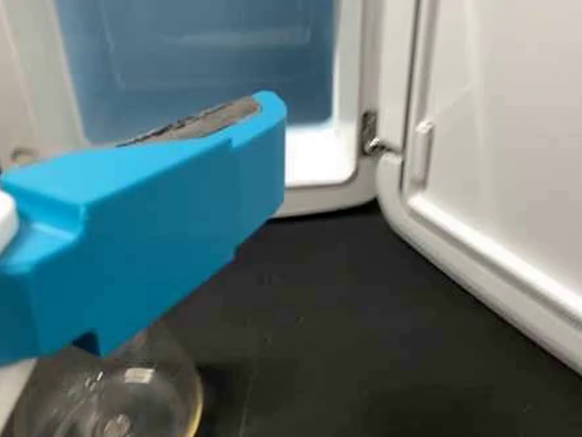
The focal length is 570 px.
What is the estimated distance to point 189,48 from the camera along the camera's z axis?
533 millimetres

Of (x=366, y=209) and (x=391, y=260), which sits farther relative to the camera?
(x=366, y=209)

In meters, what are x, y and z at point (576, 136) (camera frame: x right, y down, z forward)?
(0.122, -0.035, 0.252)

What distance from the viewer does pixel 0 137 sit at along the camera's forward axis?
0.353 m

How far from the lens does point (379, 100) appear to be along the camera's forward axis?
0.368 m

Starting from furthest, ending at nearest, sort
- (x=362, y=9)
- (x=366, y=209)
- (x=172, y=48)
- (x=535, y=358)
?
(x=172, y=48)
(x=366, y=209)
(x=362, y=9)
(x=535, y=358)

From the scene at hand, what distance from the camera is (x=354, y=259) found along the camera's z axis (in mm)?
376

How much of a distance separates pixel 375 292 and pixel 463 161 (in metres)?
0.093

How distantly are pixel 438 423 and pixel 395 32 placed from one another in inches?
8.20

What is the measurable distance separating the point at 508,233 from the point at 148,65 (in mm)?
374

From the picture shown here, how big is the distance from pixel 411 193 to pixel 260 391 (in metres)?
0.151

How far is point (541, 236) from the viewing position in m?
0.283

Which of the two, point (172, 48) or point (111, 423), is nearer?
point (111, 423)

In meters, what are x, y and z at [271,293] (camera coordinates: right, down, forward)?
(-0.012, 0.046, 0.352)

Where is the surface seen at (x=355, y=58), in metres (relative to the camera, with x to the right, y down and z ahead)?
(0.041, -0.101, 0.362)

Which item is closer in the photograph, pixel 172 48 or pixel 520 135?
pixel 520 135

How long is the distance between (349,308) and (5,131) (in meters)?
0.237

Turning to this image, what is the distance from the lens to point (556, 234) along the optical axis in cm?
27.6

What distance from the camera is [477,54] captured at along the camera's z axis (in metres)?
0.288

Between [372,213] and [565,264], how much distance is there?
0.160 metres

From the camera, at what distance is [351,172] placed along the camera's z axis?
0.397m

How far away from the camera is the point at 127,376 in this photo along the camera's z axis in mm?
292

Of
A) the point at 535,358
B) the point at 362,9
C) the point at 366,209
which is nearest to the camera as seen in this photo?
the point at 535,358
